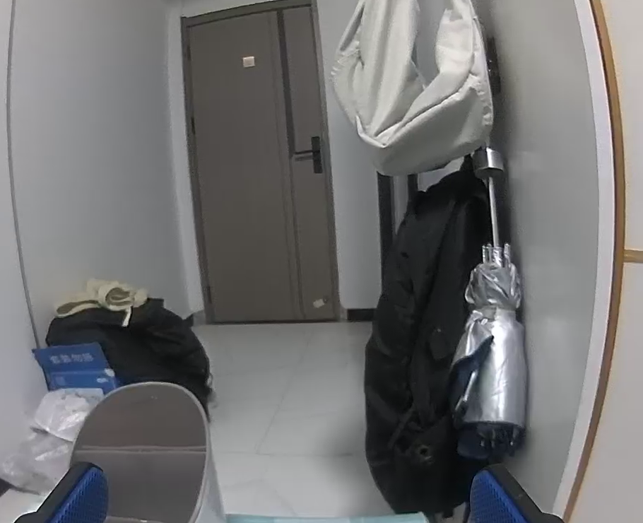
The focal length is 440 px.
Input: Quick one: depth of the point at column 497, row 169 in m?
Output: 0.48
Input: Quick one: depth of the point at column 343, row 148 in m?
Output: 2.46
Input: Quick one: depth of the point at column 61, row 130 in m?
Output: 1.44
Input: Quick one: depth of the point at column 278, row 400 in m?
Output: 1.58
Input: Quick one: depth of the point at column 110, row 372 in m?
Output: 1.23
